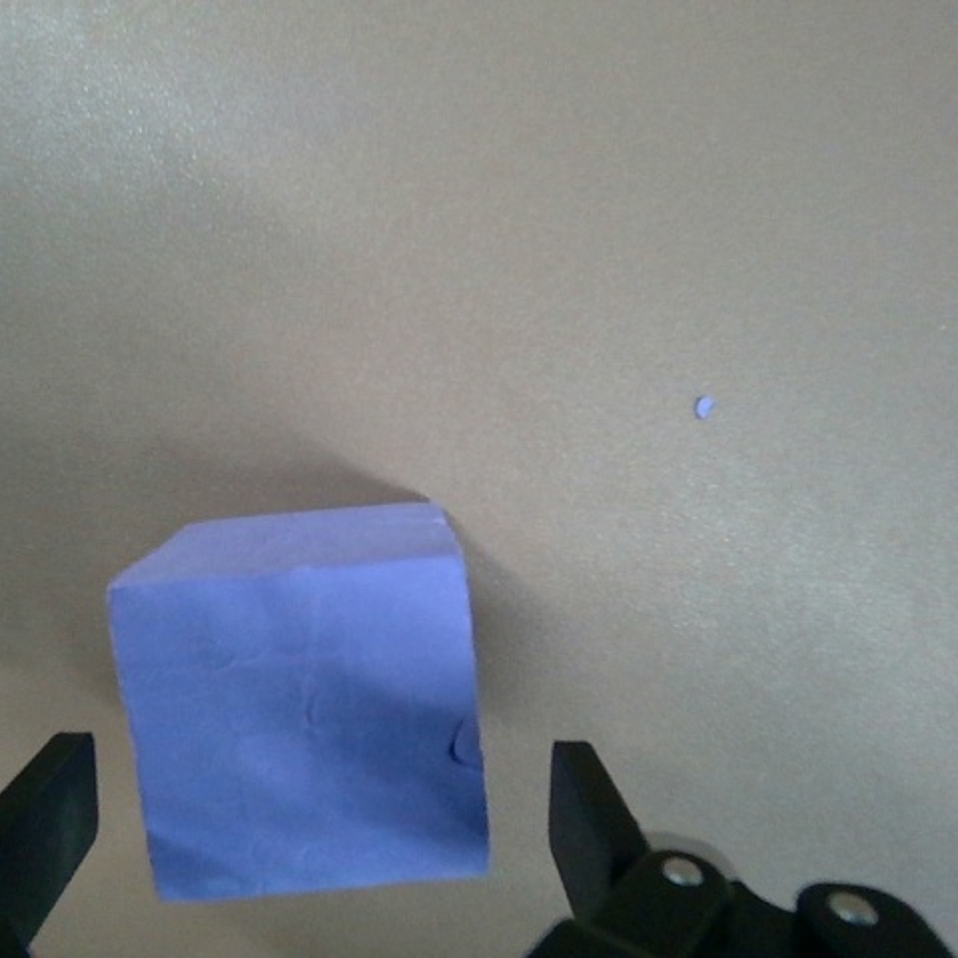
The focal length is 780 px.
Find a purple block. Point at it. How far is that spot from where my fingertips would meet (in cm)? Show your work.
Where the fingertips would meet: pixel (325, 780), depth: about 16.4 cm
Purple block: pixel (294, 649), depth: about 12.9 cm
Ahead = object depth - fingertip depth = 12.9 - 16.4 = -3.5 cm
Right of the fingertips: about -0.3 cm
Down from the fingertips: about -3.5 cm
Straight-line distance = sqrt(ahead^2 + right^2 + down^2) = sqrt((-3.5)^2 + (-0.3)^2 + (-3.5)^2) = 5.0 cm
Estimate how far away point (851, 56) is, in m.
0.169
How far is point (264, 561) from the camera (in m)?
0.136
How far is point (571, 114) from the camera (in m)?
0.172
